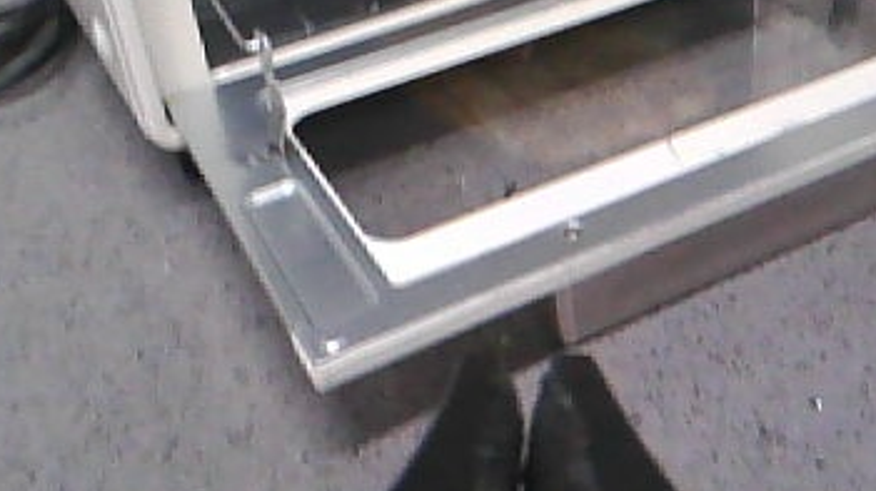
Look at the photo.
How far across, left or right, is the oven @ 455,108 from the jaws?
A. left by 0.023 meters
B. right by 0.023 meters
A
How far does the hand have to reach forward to get level with the oven @ 455,108?
A. 0.362 meters
B. 0.114 meters
C. 0.203 meters
D. 0.064 meters
A
